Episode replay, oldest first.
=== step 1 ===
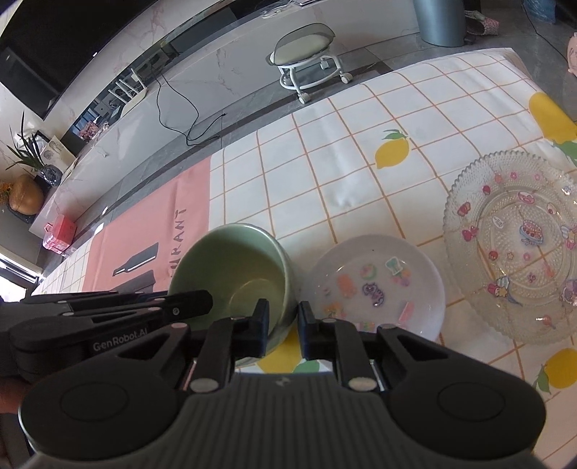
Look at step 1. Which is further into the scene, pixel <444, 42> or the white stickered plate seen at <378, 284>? pixel <444, 42>
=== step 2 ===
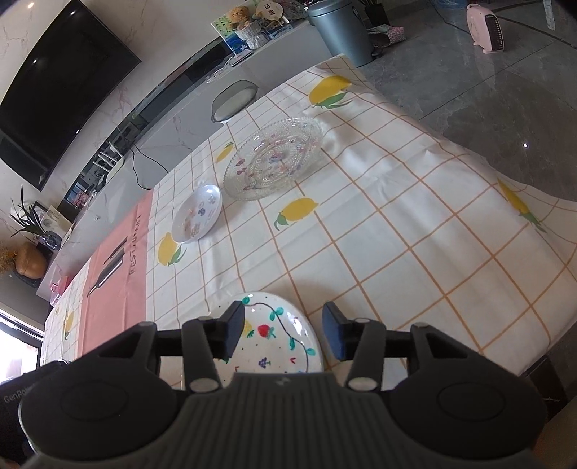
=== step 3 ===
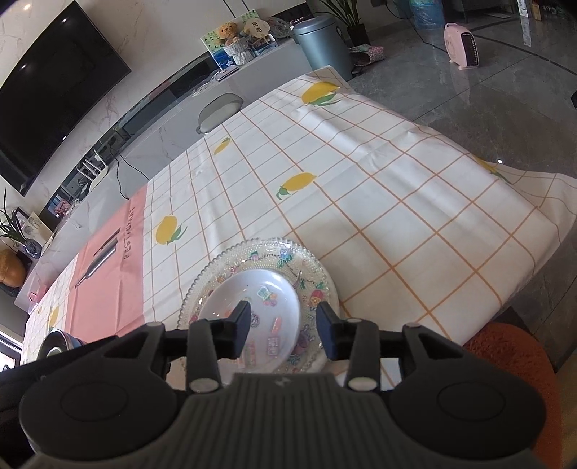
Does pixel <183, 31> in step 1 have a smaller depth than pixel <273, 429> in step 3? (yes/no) no
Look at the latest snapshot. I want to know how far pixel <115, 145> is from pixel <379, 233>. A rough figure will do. 1785 mm
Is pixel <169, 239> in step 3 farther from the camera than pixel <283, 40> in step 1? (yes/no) no
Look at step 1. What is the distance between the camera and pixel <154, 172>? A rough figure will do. 1234 mm
